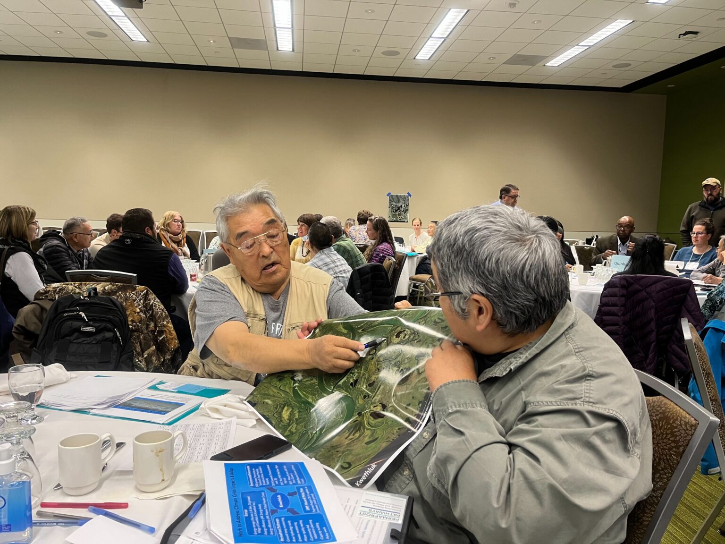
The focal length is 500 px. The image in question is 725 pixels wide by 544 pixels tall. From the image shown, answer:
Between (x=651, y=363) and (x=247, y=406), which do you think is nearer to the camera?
(x=247, y=406)

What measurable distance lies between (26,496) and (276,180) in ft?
32.8

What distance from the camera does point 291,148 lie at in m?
10.4

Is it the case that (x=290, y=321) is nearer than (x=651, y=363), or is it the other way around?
(x=290, y=321)

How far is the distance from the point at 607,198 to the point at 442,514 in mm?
11995

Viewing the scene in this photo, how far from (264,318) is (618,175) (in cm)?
1161

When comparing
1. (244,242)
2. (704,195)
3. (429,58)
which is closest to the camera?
(244,242)

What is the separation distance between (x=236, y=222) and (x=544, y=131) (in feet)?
35.0

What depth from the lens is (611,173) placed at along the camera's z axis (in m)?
11.3

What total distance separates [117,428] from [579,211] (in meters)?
11.6

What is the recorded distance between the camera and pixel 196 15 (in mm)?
7051

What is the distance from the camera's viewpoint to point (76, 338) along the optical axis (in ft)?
7.87

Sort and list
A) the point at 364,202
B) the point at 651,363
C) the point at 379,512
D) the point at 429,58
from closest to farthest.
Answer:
1. the point at 379,512
2. the point at 651,363
3. the point at 429,58
4. the point at 364,202

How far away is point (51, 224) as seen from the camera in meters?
9.91

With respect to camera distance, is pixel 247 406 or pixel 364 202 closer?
pixel 247 406

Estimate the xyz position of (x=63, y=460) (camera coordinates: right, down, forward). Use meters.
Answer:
(-0.54, 0.34, 0.92)

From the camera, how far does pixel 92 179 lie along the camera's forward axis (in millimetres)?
9969

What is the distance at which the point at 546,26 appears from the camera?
720cm

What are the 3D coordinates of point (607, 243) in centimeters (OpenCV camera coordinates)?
(362, -41, 744)

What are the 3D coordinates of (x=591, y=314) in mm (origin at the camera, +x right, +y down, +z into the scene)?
(1887, 348, 4152)

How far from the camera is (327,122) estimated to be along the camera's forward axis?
10430 mm

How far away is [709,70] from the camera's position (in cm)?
914

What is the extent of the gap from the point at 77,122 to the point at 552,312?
11.1 metres
